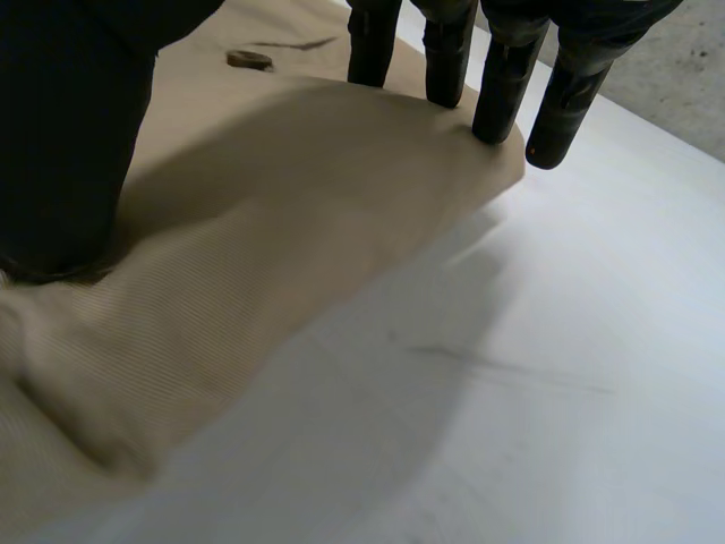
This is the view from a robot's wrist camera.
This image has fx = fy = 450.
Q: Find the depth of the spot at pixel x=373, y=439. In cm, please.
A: 12.2 cm
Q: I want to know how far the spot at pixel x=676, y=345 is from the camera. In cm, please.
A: 19.8 cm
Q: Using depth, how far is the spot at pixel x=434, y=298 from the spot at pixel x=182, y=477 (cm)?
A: 10.5 cm
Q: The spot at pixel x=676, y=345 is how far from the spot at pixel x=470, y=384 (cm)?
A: 11.8 cm
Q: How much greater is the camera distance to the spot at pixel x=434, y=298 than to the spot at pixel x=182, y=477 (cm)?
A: 7.0 cm
